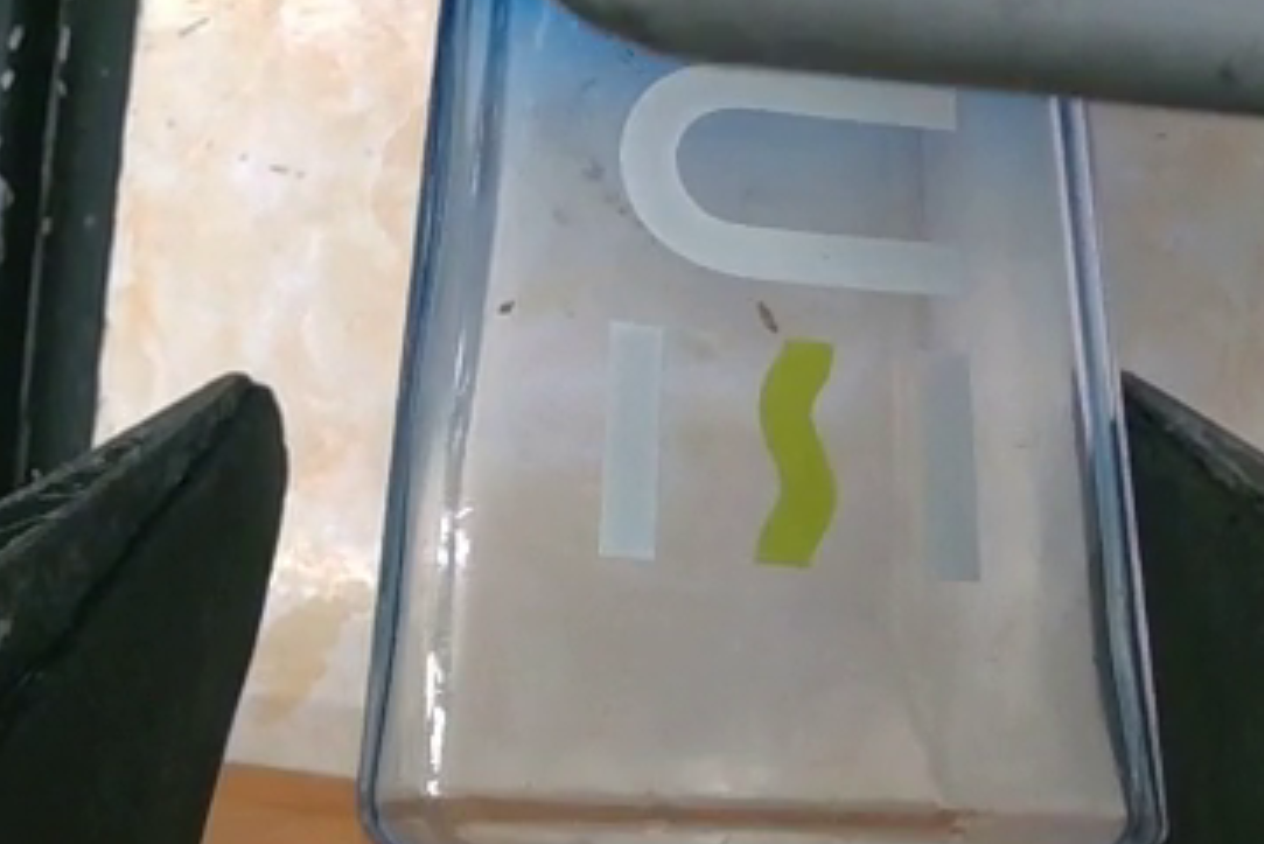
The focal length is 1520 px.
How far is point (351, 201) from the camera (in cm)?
28.8
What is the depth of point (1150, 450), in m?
0.125
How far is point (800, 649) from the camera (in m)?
0.112
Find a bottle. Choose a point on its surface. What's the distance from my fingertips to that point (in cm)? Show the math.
Where the fingertips would meet: pixel (678, 409), depth ≈ 14.9 cm
Bottle: pixel (765, 663), depth ≈ 11.1 cm
Forward = object depth - fingertip depth = 11.1 - 14.9 = -3.8 cm
Right of the fingertips ≈ 0.7 cm
Down from the fingertips ≈ 1.3 cm
Distance = sqrt(forward^2 + right^2 + down^2) = sqrt((-3.8)^2 + 0.7^2 + 1.3^2) = 4.1 cm
